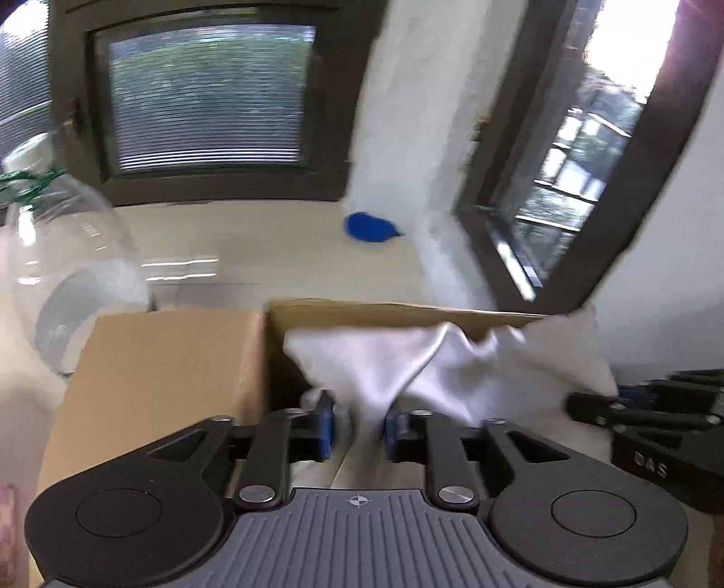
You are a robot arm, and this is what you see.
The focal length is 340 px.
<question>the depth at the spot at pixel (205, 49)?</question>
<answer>53.2 cm</answer>
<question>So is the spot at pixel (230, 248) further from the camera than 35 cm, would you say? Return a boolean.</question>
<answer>True</answer>
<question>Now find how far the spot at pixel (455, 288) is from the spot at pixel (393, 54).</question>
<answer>48.8 cm</answer>
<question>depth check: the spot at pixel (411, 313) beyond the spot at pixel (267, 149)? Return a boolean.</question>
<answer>False</answer>
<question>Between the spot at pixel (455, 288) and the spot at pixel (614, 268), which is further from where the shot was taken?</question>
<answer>The spot at pixel (455, 288)</answer>
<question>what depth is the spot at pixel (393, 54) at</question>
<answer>53.6 cm</answer>
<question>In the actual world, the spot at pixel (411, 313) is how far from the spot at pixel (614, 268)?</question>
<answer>21.6 cm</answer>
